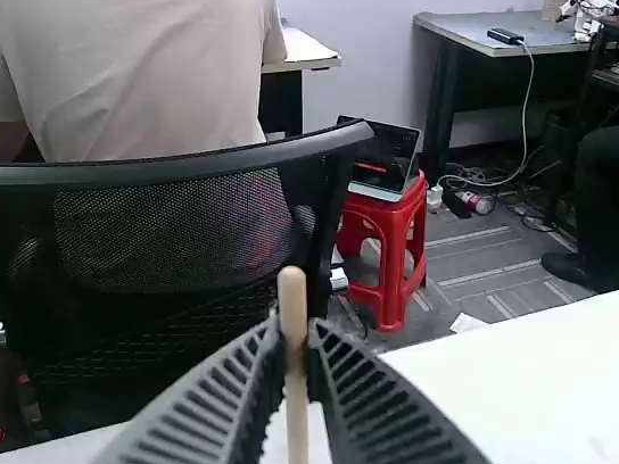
Out of the single upright chopstick near x=294, y=298 and the surface at x=475, y=421, which is closer in?
The single upright chopstick near x=294, y=298.
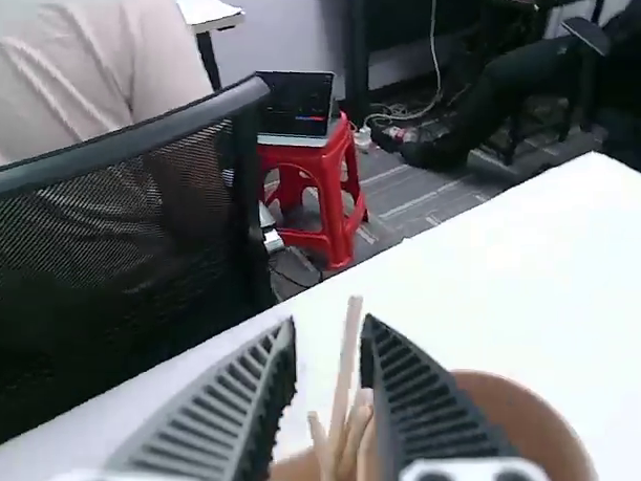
Out of the red stool near x=332, y=186 and the surface at x=446, y=154, which is closer in?
The red stool near x=332, y=186.
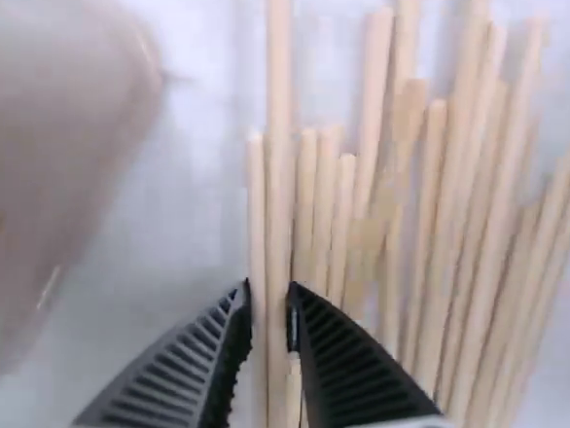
Out of the single chopstick near x=277, y=83 and the surface at x=167, y=303, which is closer in?
The single chopstick near x=277, y=83.
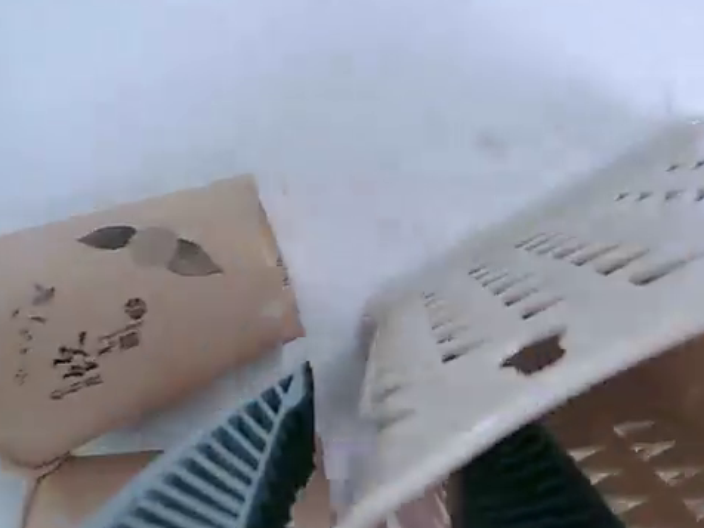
Out of the cup near x=102, y=311 and the surface at x=416, y=110, which is closer in?
The cup near x=102, y=311.
